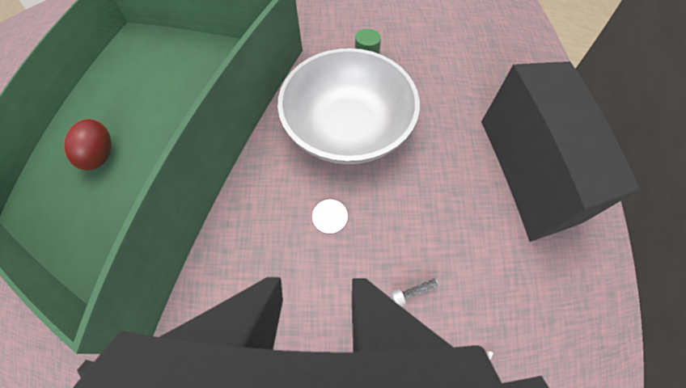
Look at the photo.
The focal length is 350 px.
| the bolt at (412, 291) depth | 20.6 cm |
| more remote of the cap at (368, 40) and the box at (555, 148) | the cap |
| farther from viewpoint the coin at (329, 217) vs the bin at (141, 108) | the bin |
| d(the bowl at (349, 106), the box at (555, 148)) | 15.2 cm |
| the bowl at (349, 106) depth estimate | 26.2 cm |
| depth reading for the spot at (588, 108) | 18.3 cm |
